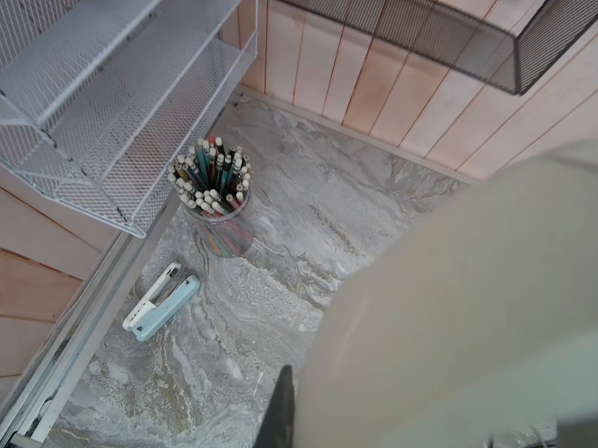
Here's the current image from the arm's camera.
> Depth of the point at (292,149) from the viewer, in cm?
54.7 centimeters.
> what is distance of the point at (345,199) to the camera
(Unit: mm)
520 millimeters.
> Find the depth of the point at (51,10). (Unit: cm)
25.3 centimeters.
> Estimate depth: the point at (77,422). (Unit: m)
0.351 meters.
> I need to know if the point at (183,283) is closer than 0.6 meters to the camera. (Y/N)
Y.
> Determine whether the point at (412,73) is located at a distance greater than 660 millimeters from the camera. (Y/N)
N.
